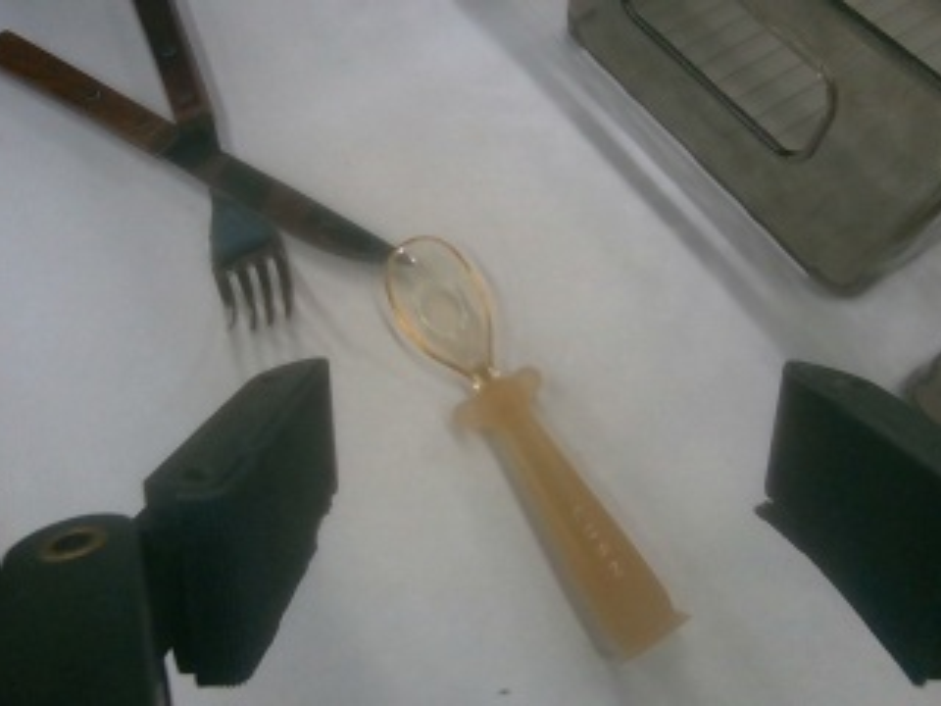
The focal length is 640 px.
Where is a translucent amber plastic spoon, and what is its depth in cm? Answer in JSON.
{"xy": [436, 289], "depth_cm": 20.6}
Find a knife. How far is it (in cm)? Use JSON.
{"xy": [227, 175], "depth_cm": 22.2}
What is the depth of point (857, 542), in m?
0.080
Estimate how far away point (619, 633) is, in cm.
15.9
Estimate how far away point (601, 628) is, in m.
0.163
